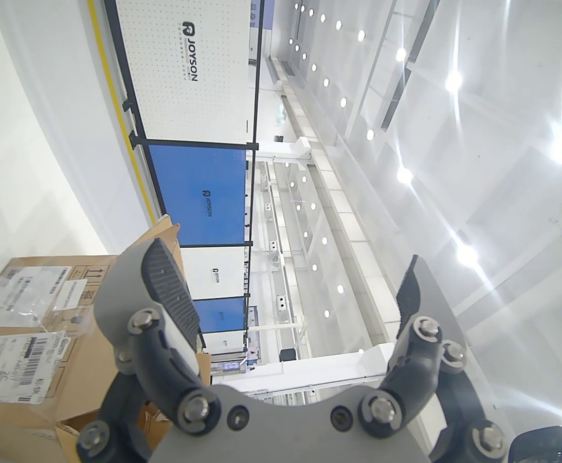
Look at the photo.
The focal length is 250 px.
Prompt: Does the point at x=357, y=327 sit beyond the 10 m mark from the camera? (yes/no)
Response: no

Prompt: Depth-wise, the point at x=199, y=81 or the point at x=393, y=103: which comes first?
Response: point at x=199, y=81

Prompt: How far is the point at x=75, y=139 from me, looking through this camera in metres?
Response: 1.50

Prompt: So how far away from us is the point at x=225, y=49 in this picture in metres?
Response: 1.97

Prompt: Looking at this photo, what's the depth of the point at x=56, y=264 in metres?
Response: 0.36

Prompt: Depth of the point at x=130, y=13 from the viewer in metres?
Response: 1.73

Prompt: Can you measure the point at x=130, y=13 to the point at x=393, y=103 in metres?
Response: 5.48

